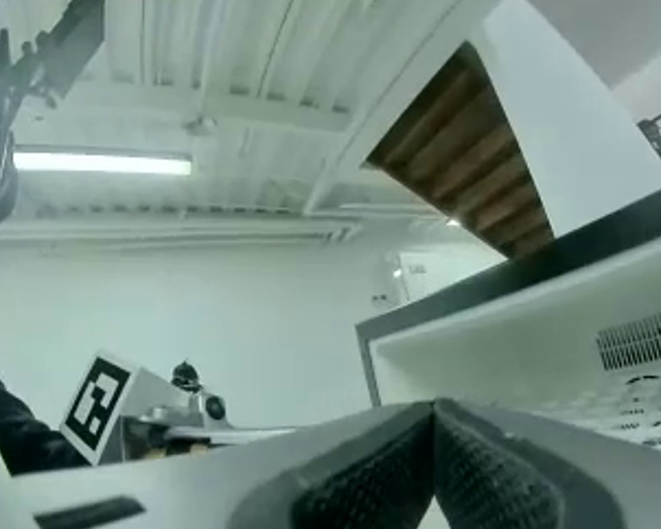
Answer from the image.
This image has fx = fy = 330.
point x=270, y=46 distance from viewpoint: 178.1 cm
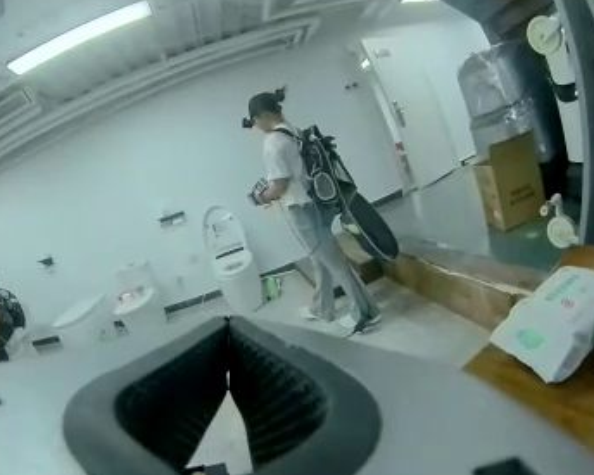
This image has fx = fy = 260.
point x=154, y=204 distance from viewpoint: 261.9 cm
